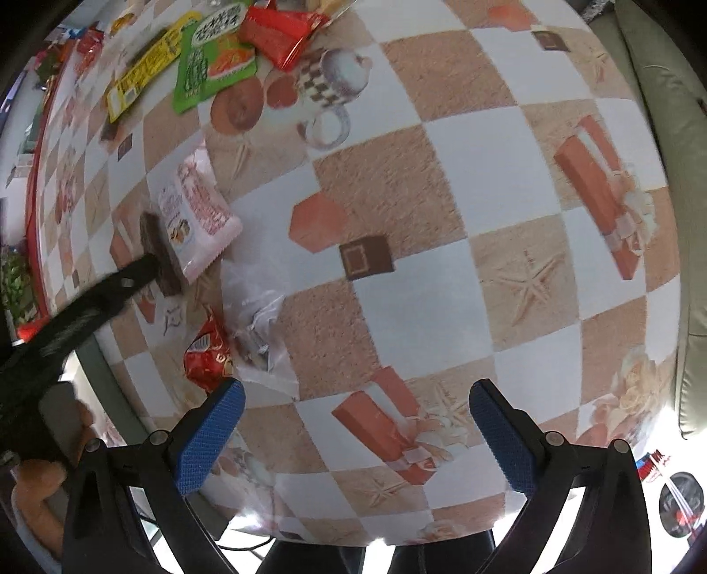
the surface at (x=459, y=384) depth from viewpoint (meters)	0.15
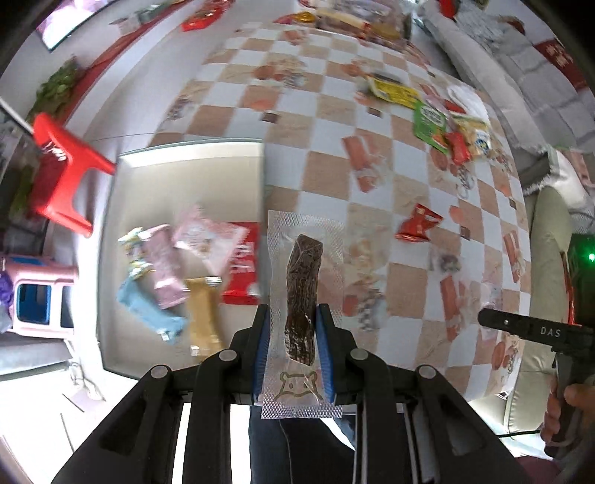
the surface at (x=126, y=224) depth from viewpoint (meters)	0.25
